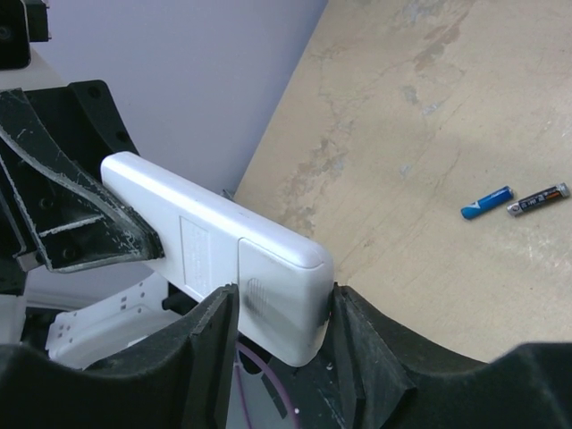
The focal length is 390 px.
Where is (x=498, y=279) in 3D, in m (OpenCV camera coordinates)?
(0.169, 0.052, 0.304)

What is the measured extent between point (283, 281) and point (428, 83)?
364 mm

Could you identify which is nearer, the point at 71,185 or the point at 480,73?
the point at 71,185

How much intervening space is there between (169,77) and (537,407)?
0.664 m

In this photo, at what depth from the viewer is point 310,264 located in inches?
5.05

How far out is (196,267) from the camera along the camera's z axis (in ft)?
0.549

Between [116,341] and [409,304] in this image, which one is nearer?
[409,304]

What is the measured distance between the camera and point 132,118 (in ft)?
2.036

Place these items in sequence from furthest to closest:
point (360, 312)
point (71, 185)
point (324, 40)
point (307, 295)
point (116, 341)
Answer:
point (324, 40) → point (116, 341) → point (71, 185) → point (307, 295) → point (360, 312)

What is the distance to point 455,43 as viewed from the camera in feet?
1.332

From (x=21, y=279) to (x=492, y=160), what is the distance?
1.375 feet

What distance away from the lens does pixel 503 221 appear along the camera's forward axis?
1.029 feet

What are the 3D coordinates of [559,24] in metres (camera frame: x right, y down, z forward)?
(0.230, -0.159, 0.322)

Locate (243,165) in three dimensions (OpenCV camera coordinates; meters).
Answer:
(-0.079, -0.091, 0.731)

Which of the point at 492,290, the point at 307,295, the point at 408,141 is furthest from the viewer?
the point at 408,141

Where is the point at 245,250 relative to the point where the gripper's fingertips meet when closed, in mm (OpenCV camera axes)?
(-14, -15, -6)

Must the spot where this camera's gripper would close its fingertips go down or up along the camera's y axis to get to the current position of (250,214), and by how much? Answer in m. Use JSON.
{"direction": "up", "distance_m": 0.028}

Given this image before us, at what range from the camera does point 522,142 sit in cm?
31.9

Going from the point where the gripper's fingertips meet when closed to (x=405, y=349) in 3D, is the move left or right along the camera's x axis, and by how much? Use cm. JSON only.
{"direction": "right", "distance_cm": 2.5}

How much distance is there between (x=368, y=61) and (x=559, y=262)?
350mm

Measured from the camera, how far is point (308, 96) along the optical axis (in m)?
0.610

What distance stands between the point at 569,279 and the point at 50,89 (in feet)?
1.169

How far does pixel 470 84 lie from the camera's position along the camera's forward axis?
0.376 meters

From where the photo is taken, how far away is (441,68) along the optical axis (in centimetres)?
41.1

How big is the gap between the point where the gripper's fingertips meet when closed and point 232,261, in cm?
2.2

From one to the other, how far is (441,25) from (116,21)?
0.442 metres

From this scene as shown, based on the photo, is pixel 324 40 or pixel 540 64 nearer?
pixel 540 64
